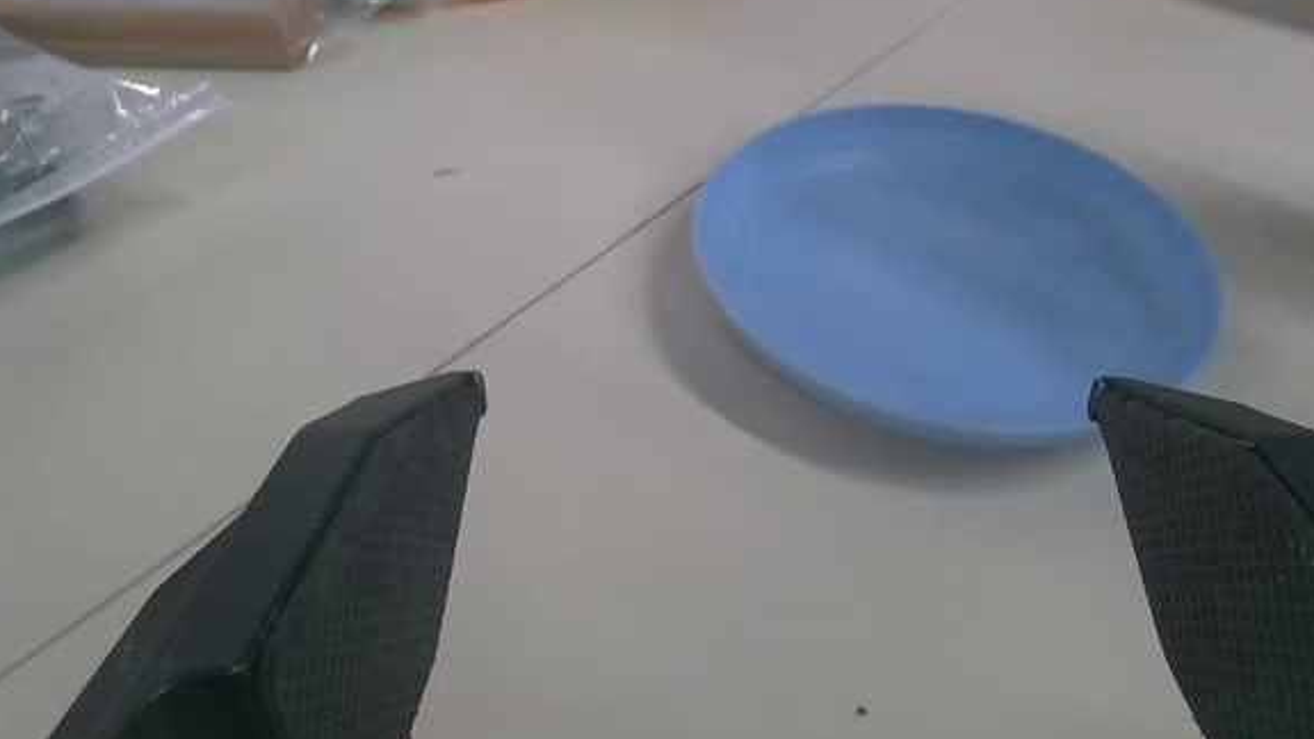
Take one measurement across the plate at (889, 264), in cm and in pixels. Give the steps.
Actual size ≈ 18.2 cm
Edge pixels: (694, 232), (1219, 319)
Size in pixels = sqrt((1219 - 694)^2 + (319 - 232)^2) = 532 px
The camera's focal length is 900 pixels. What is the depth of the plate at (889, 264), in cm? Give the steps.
Distance from the camera = focal length * actual size / size in pixels = 900 * 18.2 / 532 = 30.8 cm
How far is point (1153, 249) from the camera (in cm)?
33.6
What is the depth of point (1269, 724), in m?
0.072
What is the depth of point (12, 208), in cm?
31.0
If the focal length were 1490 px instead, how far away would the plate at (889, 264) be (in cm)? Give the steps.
Distance from the camera = focal length * actual size / size in pixels = 1490 * 18.2 / 532 = 51.0 cm
